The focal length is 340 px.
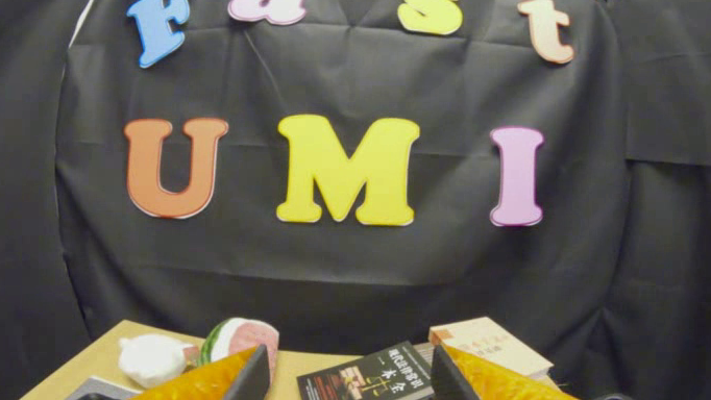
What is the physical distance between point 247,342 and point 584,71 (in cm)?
132.6

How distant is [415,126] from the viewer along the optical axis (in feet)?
2.882

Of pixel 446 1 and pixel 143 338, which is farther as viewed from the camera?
pixel 446 1

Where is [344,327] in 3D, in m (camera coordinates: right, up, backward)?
(-0.032, -0.408, -0.876)

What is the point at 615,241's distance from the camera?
0.857 m

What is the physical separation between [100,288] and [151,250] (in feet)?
1.027

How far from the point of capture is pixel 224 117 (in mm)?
868

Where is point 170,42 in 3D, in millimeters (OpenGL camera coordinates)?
(-603, 583, -847)

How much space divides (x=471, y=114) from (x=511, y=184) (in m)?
0.255

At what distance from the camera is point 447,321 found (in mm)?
879

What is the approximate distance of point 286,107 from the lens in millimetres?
870

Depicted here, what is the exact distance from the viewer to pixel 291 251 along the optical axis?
0.873 metres

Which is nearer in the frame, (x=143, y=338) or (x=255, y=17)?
(x=143, y=338)

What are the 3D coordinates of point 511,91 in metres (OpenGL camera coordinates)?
(0.466, 0.377, -0.884)

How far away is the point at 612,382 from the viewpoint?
2.159ft

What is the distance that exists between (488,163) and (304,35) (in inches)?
26.60

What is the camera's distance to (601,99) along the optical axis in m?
0.861

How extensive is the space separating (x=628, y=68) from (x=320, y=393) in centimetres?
146.5

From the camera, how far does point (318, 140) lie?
0.874 metres

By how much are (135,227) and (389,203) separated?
2.503ft
